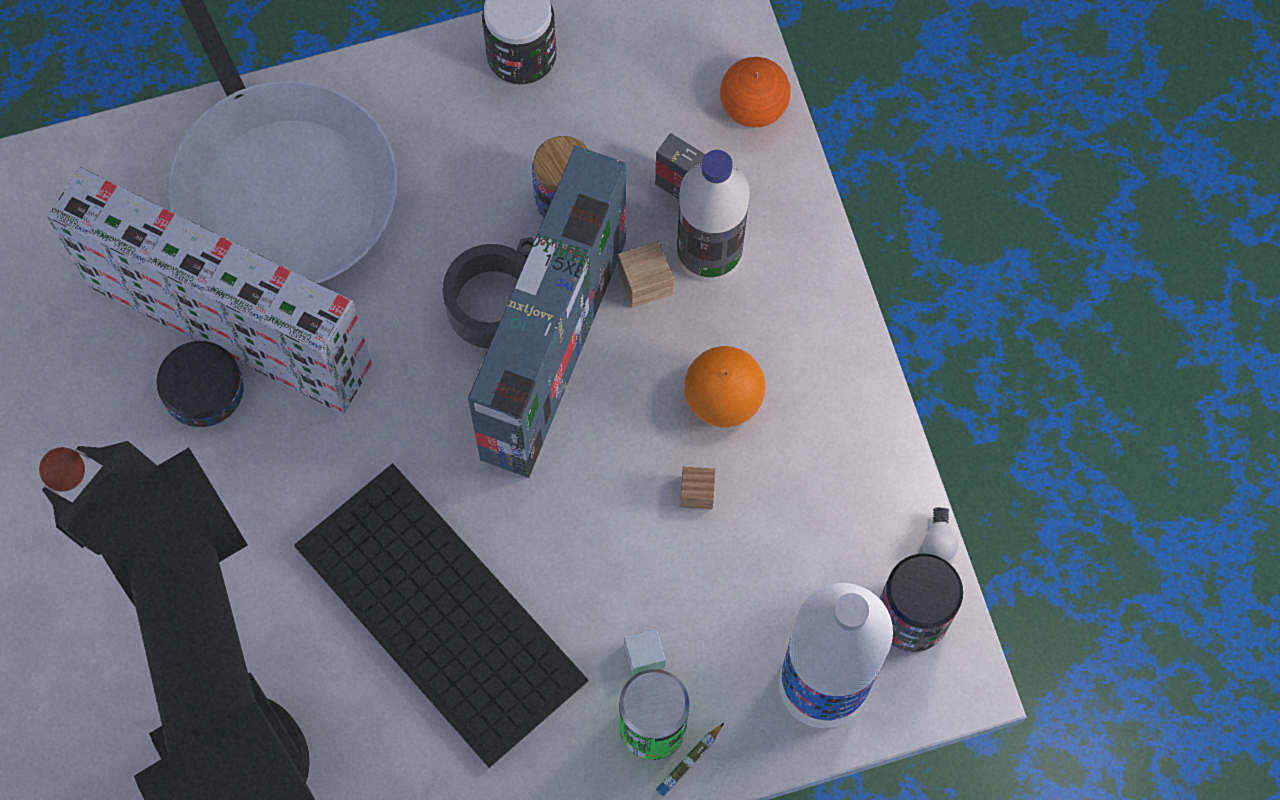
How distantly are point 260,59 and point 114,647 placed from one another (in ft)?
3.904

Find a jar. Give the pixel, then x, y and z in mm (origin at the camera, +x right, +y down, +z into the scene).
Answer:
[519, 39], at (-126, -377, 2416)

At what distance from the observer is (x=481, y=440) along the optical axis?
2304 millimetres

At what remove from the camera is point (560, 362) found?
2303mm

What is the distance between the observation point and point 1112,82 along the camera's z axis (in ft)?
10.653

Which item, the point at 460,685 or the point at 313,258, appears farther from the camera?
the point at 313,258

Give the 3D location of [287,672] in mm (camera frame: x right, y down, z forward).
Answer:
(-351, 271, 2301)

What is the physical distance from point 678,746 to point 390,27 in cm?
138.3

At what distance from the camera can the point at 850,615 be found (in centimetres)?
200.4

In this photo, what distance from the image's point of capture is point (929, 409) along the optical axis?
10.132 feet

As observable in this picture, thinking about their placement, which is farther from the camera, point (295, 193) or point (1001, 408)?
point (1001, 408)

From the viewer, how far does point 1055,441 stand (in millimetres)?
3075

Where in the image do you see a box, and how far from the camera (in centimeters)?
[550, 312], 221.5 centimeters

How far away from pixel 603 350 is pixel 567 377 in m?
0.055

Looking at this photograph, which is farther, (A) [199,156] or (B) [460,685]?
(A) [199,156]

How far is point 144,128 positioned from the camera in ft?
8.182

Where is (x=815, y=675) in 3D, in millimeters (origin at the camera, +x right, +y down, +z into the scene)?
(159, 249, 2090)

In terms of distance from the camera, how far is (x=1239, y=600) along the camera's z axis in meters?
3.005

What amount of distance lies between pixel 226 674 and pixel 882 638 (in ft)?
1.919
